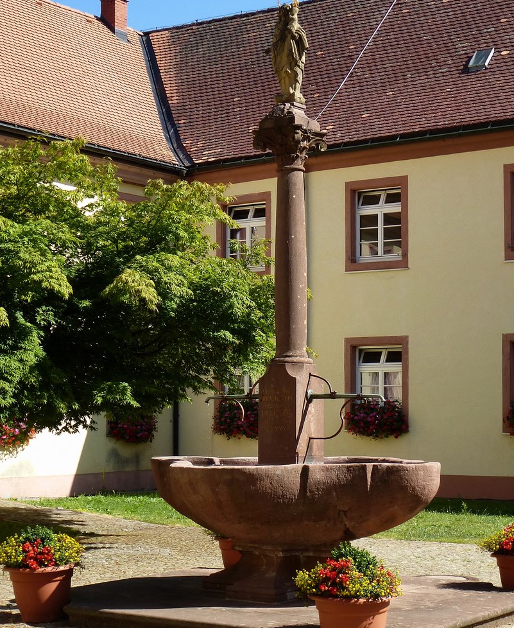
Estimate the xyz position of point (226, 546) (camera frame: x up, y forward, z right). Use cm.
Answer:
(-201, 971, -26)

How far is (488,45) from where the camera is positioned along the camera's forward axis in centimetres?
2015

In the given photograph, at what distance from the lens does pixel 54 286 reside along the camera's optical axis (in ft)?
36.5

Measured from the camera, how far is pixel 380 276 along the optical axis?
19.5m

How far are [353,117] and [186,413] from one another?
6.49 meters

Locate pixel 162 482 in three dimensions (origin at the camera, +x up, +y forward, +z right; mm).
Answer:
(-1304, 8680, -735)

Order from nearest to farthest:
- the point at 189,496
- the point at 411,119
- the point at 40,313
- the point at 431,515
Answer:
the point at 189,496 → the point at 40,313 → the point at 431,515 → the point at 411,119

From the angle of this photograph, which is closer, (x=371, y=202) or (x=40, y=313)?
(x=40, y=313)

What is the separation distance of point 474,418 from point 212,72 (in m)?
9.74

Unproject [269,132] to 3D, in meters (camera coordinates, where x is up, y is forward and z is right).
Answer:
(1.50, 9.18, 0.10)

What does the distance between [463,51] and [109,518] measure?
1067cm

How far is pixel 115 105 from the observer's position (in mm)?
21894

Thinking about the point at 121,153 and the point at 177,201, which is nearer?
the point at 177,201

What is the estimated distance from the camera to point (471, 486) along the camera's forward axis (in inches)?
726

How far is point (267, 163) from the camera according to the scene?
2044 cm

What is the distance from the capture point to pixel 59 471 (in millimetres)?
19238

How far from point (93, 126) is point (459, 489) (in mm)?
9226

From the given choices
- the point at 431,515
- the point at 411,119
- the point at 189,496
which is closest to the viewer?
the point at 189,496

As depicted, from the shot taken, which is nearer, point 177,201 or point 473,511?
point 177,201

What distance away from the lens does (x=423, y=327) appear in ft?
62.4

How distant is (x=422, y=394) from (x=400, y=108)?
513cm

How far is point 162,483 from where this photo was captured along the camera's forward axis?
8.66 metres

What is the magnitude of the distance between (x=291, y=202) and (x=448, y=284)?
1019 cm
